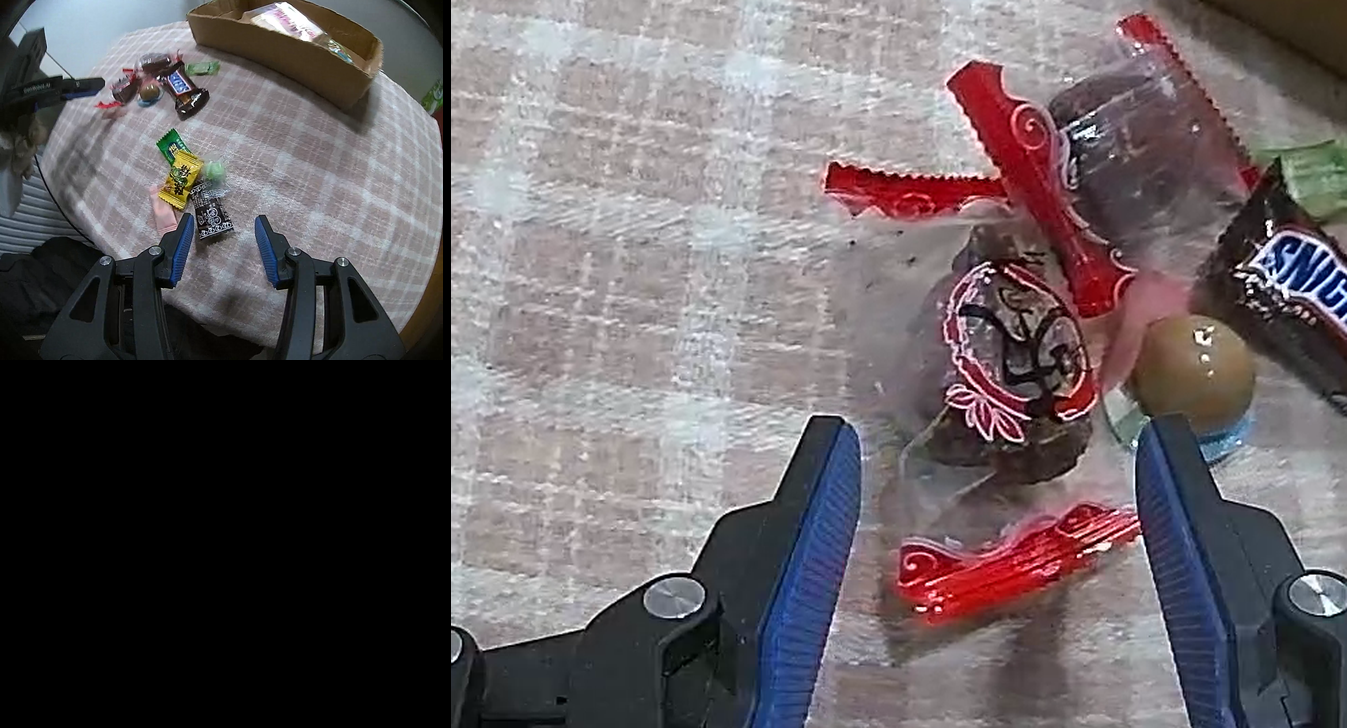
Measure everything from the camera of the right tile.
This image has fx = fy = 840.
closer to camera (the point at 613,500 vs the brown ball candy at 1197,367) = the point at 613,500
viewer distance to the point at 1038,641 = 16.2 centimeters
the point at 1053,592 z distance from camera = 16.5 centimeters
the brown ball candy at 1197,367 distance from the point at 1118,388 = 1.8 centimeters
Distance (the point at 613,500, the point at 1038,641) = 8.6 centimeters
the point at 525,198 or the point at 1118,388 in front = the point at 525,198
